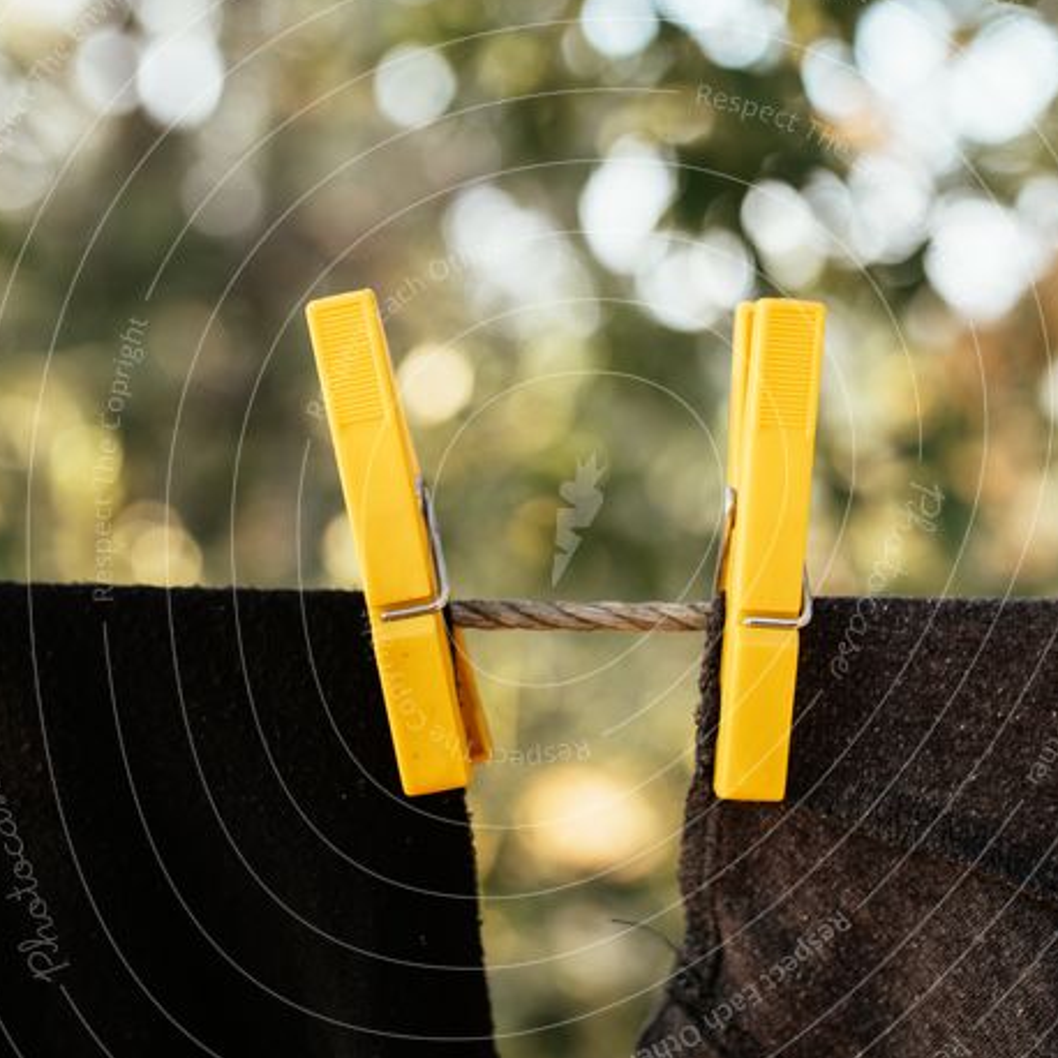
How long is the yellow clothespin at (x=398, y=550), as best you can tell? Report lengths in cm.
Answer: 7.3
Depth reading at the yellow clothespin at (x=398, y=550)? Report lengths in cm.
Answer: 29.2
Tell me the width of the yellow clothespin at (x=398, y=550) in the real world. Report lengths in cm.
Answer: 1.2
please estimate depth for the clothesline
Report lengths in cm.
Answer: 29.9
In the real world, how wide is the clothesline? Report lengths in cm.
Answer: 0.4
